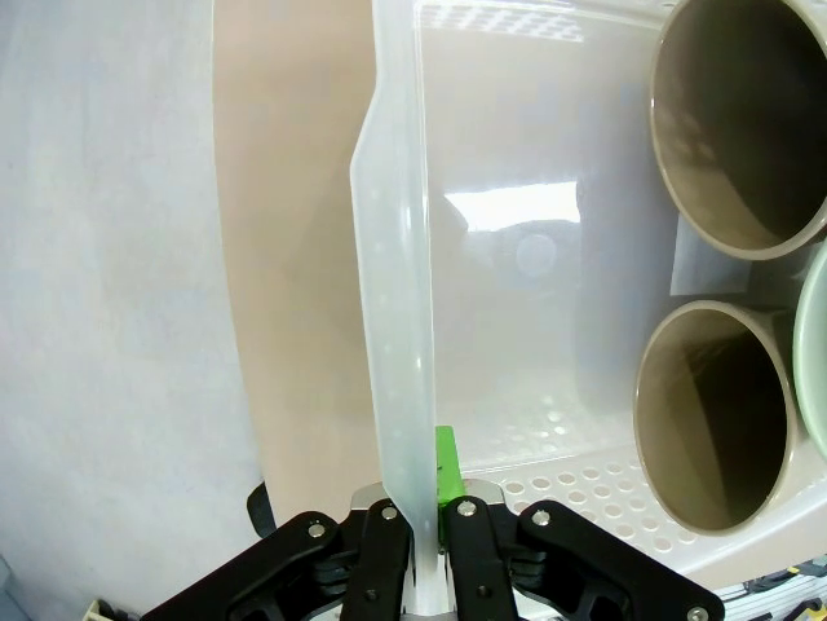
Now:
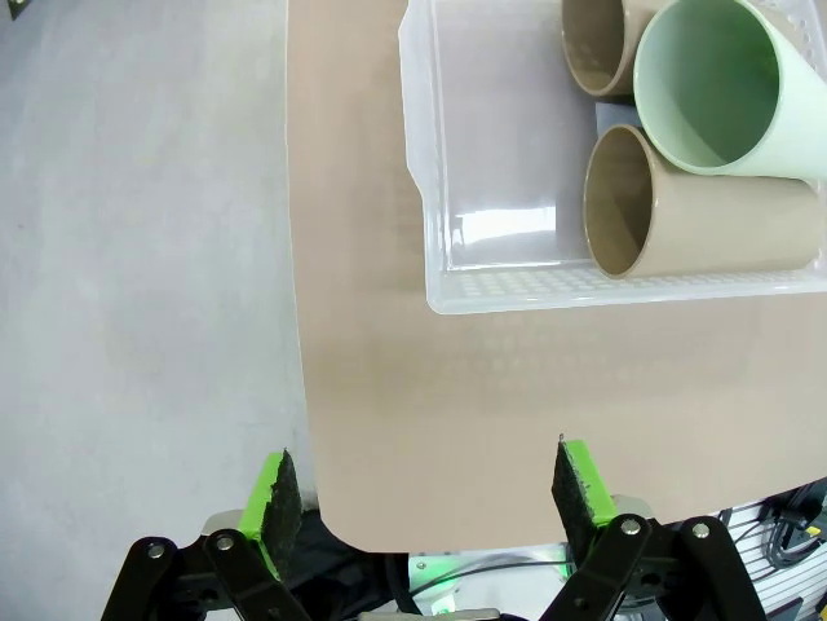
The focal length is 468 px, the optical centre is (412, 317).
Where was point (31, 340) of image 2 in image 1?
[25, 279]
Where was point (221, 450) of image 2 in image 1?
[216, 391]
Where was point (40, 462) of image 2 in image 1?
[39, 397]
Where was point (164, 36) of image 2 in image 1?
out of view
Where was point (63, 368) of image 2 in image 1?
[58, 306]
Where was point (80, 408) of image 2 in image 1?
[76, 345]
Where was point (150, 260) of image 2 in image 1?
[141, 199]
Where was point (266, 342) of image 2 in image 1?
hidden
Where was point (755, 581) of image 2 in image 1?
[726, 605]
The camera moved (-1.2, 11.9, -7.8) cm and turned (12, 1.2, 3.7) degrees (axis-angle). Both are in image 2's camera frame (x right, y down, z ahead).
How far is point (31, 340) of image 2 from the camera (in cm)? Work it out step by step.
Match in image 1: (25, 279)
Lens distortion: too large to triangulate
Estimated depth ~ 120.2 cm
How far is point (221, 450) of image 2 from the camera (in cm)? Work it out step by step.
Match in image 1: (216, 391)
Lens distortion: too large to triangulate
Estimated depth ~ 124.8 cm
